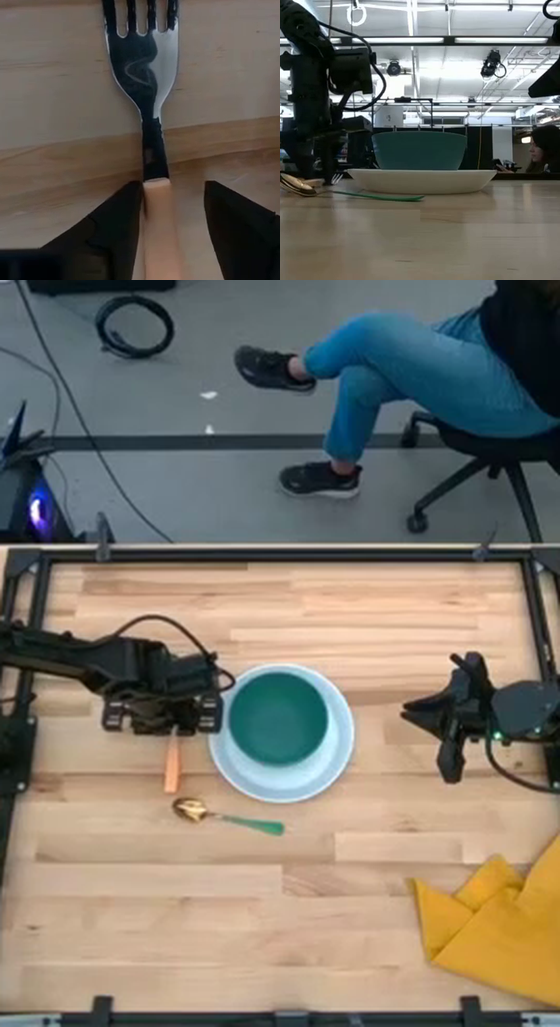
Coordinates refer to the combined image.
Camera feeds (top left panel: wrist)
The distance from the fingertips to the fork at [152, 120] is 3.4 centimeters.
